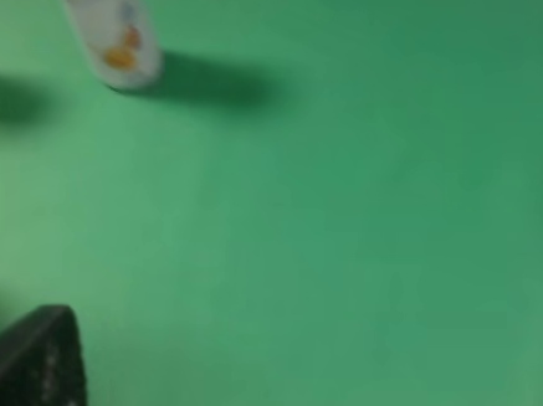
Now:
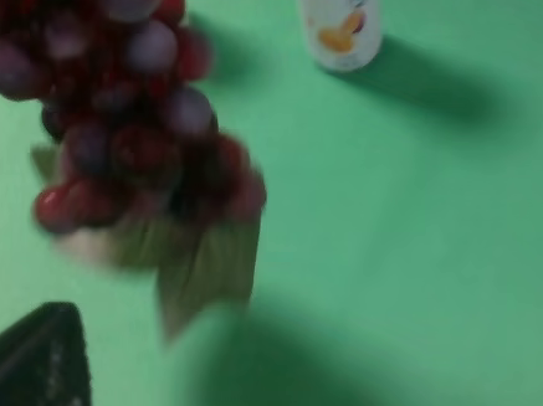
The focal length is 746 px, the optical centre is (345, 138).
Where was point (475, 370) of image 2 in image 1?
[292, 288]
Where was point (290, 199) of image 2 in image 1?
[104, 200]
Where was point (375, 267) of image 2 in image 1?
[193, 234]
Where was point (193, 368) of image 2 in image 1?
hidden
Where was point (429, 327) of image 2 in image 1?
[248, 267]
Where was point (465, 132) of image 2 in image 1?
[249, 112]
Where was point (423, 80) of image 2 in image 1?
[205, 80]
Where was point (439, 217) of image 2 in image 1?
[240, 182]
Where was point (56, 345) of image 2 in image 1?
on the gripper
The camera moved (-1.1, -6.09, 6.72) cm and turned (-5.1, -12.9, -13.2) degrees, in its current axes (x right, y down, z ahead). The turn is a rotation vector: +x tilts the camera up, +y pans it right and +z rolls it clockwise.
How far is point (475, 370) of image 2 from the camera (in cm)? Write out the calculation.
Same point in image 1: (292, 288)
Lens distortion: small
With the camera's turn undone = (292, 288) rotated by (5.1, 12.9, 13.2) degrees = (434, 224)
Parallax in y = 224 - 370 = -146 px
Pixels from centre = 224 - 138 = 86 px
Depth = (focal length × move down - pixels from centre × move ahead) / parallax = (746 × (-6.09) - 86 × 6.72) / (-146) = (-4543.14 - 577.92) / (-146) = -5121.06 / (-146) = 35.1 cm
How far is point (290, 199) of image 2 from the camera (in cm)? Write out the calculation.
Same point in image 1: (104, 200)
Lens distortion: small
With the camera's turn undone = (104, 200) rotated by (5.1, 12.9, 13.2) degrees = (279, 97)
Parallax in y = 97 - 199 = -102 px
Pixels from centre = 97 - 138 = -41 px
Depth = (focal length × move down - pixels from centre × move ahead) / parallax = (746 × (-6.09) - (-41) × 6.72) / (-102) = (-4543.14 - (-275.52)) / (-102) = -4267.62 / (-102) = 41.8 cm
